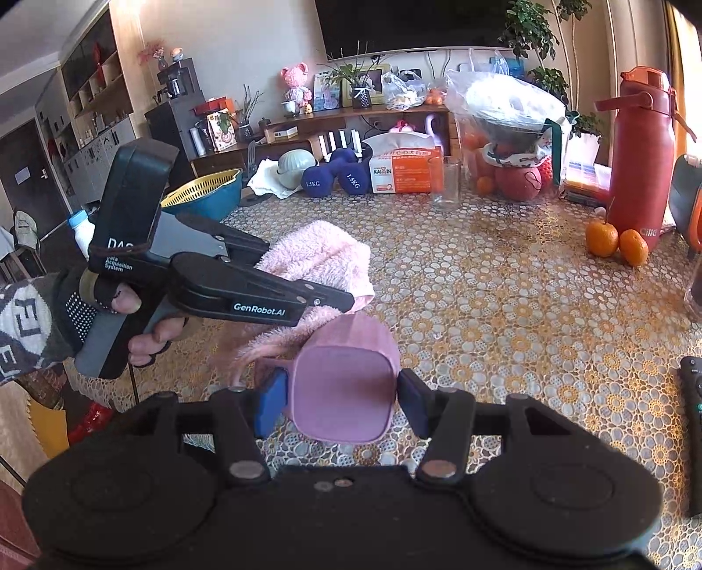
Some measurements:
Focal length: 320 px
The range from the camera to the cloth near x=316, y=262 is 9.8 in.
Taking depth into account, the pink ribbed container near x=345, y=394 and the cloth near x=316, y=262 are 5.2 in apart.
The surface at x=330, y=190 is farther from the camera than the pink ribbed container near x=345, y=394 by 18.6 in.
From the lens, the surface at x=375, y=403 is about 5.4 in away.
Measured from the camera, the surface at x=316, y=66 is 69.7 in away.
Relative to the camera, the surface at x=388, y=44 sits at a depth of 57.8 in.
